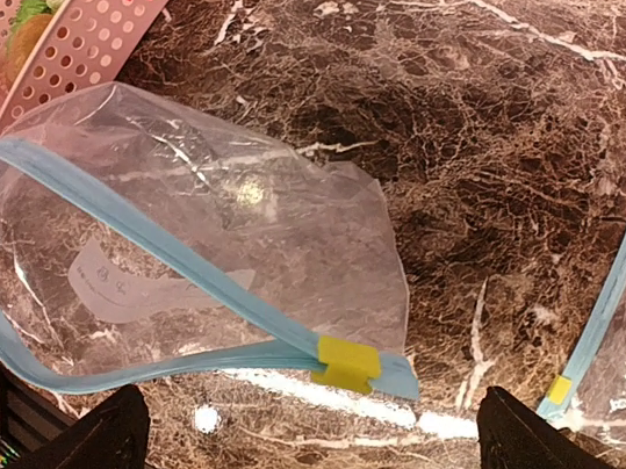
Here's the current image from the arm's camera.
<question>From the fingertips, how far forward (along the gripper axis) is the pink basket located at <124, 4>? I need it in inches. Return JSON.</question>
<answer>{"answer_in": 8.3}</answer>
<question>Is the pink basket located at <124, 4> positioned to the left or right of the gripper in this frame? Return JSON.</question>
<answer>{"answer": "left"}</answer>
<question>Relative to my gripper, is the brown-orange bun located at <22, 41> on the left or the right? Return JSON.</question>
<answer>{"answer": "left"}</answer>
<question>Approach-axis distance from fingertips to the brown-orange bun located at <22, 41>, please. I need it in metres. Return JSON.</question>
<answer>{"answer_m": 0.212}</answer>
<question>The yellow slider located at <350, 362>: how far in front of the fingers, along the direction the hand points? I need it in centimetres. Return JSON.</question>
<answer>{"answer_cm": 0.7}</answer>
